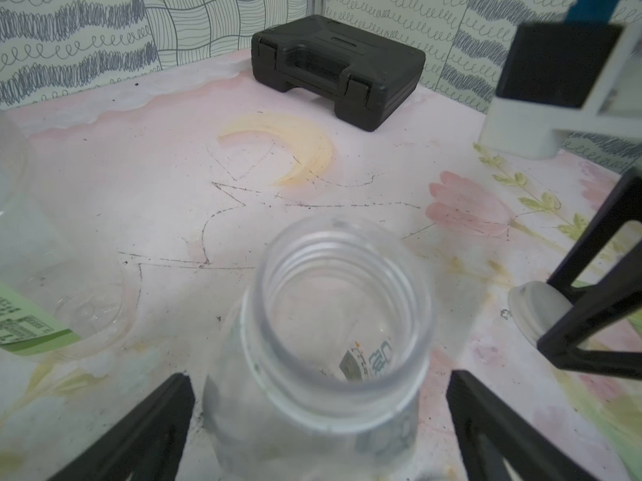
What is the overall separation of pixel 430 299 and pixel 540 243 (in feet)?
0.557

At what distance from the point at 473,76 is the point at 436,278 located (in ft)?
1.553

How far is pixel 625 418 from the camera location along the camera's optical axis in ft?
0.667

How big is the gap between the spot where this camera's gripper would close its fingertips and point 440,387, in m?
0.146

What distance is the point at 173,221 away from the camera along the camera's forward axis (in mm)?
260

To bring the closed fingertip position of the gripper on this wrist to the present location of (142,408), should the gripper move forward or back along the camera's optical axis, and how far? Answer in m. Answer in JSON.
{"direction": "back", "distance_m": 0.020}

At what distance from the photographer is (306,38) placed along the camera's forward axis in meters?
0.416

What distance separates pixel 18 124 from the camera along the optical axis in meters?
0.314

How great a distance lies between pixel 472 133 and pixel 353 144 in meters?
0.209

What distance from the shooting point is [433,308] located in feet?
0.756

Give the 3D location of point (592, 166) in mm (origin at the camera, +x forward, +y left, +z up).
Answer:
(414, -419, 108)

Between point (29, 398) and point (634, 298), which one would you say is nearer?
point (634, 298)

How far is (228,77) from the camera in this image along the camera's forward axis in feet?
1.465

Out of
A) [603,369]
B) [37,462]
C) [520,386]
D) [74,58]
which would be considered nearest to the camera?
[603,369]

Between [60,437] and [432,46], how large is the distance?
725 mm

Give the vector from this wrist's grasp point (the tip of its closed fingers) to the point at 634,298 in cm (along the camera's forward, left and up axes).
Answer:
(0.7, -11.9, 2.8)

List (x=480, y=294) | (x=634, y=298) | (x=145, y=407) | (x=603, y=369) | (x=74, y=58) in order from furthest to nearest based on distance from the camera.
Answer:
(x=74, y=58) > (x=480, y=294) > (x=603, y=369) > (x=634, y=298) > (x=145, y=407)

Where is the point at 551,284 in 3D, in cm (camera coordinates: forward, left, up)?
(17.0, -14.4, -2.6)

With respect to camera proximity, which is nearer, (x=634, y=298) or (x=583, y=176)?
(x=634, y=298)

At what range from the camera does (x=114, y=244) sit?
0.238m

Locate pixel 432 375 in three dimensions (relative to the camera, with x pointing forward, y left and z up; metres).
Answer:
(0.205, -0.084, -0.095)

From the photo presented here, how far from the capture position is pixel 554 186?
37.0 cm

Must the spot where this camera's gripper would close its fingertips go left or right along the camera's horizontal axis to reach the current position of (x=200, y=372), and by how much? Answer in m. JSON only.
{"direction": "left", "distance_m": 0.083}

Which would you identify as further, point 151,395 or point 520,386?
point 520,386

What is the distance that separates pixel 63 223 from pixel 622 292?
378mm

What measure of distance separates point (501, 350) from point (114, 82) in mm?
615

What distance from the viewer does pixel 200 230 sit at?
25.8 centimetres
